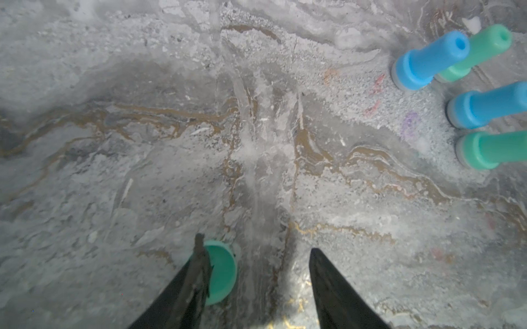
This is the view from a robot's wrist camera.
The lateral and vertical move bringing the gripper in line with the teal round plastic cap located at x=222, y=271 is 1.8 centimeters left and 0.1 centimeters down.
